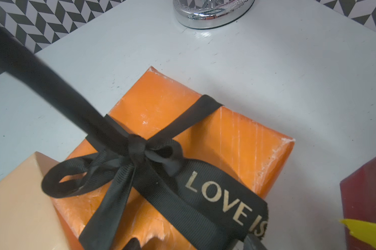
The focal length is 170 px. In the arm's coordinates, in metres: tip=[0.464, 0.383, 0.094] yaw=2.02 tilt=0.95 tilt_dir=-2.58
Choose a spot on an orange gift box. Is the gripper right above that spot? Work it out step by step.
Orange gift box: at (164, 105)
Spot straight below the gripper: (178, 244)
Error right in the image ≈ -0.013 m
Error up in the image ≈ 0.095 m
Image right, in the arm's axes = (cos(yaw), sin(yaw)) = (cos(2.02), sin(2.02)) = (-0.434, 0.901)
Image up, in the arm's axes = (-sin(yaw), cos(yaw)) = (-0.901, -0.434)
Move = error right × image right + error up × image up = -0.013 × (-0.434, 0.901) + 0.095 × (-0.901, -0.434) = (-0.080, -0.053) m
New position = tip + move = (0.464, 0.383) + (-0.080, -0.053) = (0.384, 0.330) m
Distance to move = √((-0.080)² + (-0.053)²) = 0.096 m
Lined up (within 0.02 m)? 0.096 ≥ 0.02, so no
